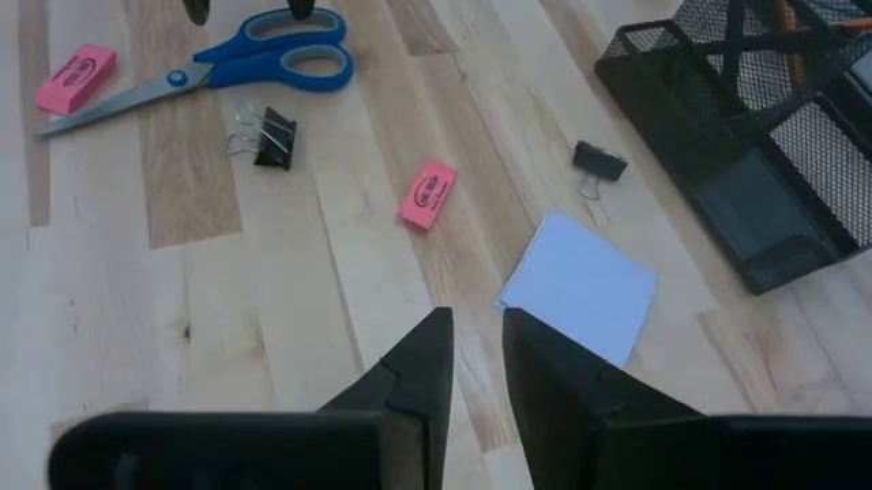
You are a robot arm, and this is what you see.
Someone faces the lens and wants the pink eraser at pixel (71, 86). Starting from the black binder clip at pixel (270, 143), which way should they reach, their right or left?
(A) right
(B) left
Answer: (A)
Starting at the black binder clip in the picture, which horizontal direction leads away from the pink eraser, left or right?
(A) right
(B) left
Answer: (A)
